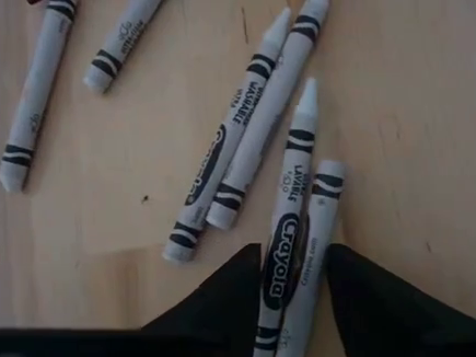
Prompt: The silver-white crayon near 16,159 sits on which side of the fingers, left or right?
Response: Pretty sure it's left.

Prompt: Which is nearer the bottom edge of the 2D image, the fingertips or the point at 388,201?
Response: The fingertips are closer to the bottom edge than the point at 388,201.

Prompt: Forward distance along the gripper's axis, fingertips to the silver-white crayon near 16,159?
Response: 3.0 cm in the pointing direction.

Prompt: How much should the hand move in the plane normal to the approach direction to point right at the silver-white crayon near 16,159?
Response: Move the gripper 10.2 cm left and 2.5 cm up.

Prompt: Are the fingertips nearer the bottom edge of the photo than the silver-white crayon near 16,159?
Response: Yes.

